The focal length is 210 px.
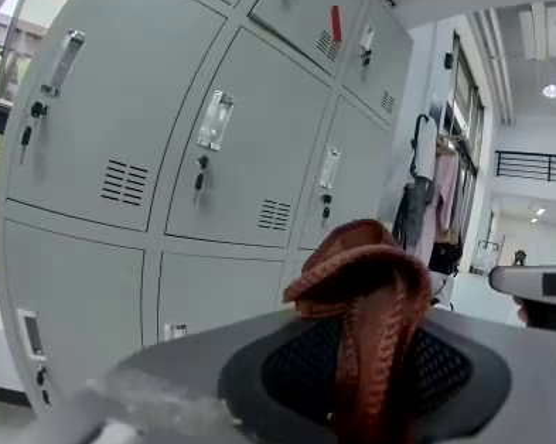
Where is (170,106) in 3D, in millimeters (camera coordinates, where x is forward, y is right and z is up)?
(345, -197, 188)

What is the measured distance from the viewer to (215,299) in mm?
467

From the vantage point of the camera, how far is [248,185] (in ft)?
1.465

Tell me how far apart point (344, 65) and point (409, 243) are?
3.418ft

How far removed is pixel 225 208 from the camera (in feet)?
1.433

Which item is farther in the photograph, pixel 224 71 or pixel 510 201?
pixel 510 201

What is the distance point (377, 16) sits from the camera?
464mm

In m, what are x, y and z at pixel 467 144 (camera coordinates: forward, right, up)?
(2.813, 3.531, 1.435)

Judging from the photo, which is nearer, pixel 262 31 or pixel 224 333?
pixel 224 333

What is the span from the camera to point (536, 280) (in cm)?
9.0

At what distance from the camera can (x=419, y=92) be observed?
1309 mm

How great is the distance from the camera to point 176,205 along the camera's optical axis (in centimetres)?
39.5

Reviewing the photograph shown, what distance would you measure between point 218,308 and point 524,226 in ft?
22.449

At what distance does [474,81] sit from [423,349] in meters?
5.766

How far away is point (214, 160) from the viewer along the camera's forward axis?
0.405 metres

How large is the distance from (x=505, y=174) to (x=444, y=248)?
4725 millimetres

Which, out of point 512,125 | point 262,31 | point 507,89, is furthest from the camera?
point 512,125

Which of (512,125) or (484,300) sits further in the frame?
(512,125)

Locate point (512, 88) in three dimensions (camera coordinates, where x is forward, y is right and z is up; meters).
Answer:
(2.430, 5.429, 3.209)

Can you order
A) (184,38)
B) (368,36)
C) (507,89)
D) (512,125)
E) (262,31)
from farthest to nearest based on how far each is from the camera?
1. (512,125)
2. (507,89)
3. (368,36)
4. (262,31)
5. (184,38)

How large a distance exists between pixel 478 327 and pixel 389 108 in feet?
2.445

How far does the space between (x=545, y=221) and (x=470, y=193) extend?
2582 mm

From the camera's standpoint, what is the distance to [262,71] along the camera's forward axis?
392mm
